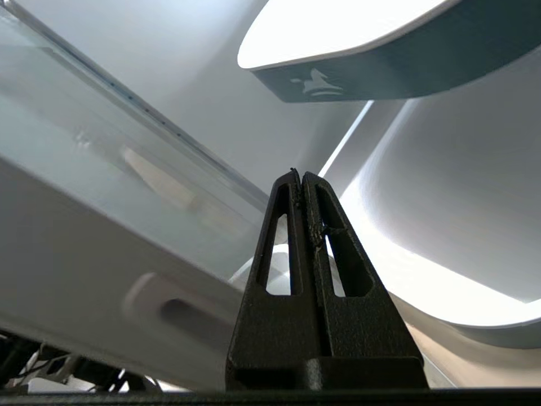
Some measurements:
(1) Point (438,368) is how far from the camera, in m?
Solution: 0.342 meters
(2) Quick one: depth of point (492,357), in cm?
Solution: 31.4 centimeters
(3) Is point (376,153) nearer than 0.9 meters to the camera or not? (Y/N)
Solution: Y
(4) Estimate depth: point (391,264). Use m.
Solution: 0.433 meters
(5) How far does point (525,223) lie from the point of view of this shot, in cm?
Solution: 35.1 centimeters
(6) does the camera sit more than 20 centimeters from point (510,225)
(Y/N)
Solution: Y
